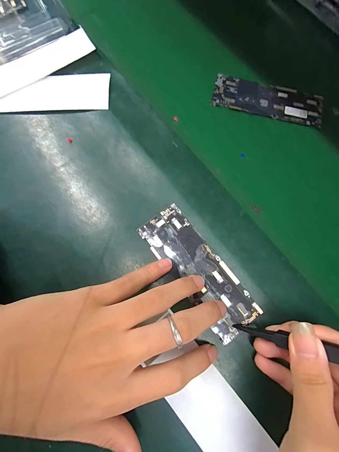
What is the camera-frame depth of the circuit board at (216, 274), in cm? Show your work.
Edge pixels: (151, 219), (238, 334)
Real size across the view ≈ 13.0 cm
Size in the image = √((238 - 151)² + (334 - 219)²) = 144 px
Focal length ≈ 220 px
Depth = focal length · real size / size in the image = 220 · 13.0 / 144 = 19.9 cm
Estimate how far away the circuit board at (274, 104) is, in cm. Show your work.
Edge pixels: (213, 89), (322, 112)
Real size across the view ≈ 12.7 cm
Size in the image = √((322 - 213)² + (112 - 89)²) = 111 px
Depth = focal length · real size / size in the image = 220 · 12.7 / 111 = 25.2 cm
